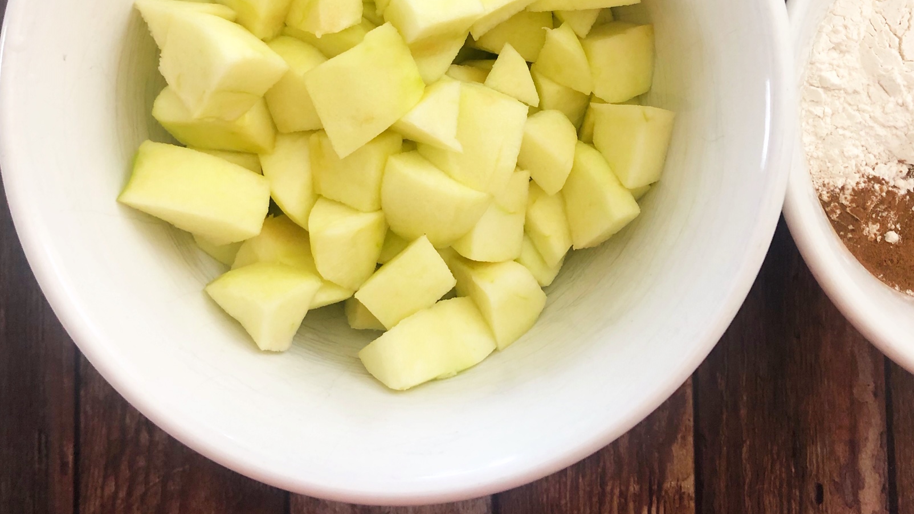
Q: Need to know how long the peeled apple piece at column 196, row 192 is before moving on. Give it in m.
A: I make the peeled apple piece at column 196, row 192 about 0.034 m.
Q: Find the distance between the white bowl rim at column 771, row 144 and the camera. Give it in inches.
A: I'd estimate 9.5 in.
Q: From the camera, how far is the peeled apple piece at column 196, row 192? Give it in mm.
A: Depth: 254 mm.
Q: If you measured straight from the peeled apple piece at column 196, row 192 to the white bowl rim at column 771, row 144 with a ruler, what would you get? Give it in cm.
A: approx 13.6 cm
